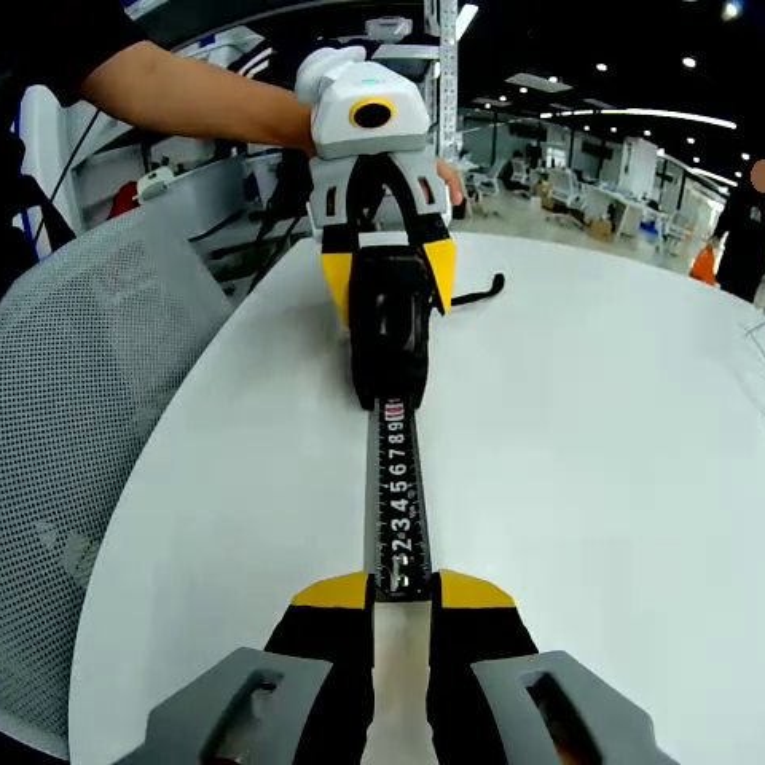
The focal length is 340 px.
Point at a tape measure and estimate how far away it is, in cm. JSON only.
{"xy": [402, 525], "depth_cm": 14.1}
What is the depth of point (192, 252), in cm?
28.1
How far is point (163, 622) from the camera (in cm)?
10.7
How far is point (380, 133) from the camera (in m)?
0.163
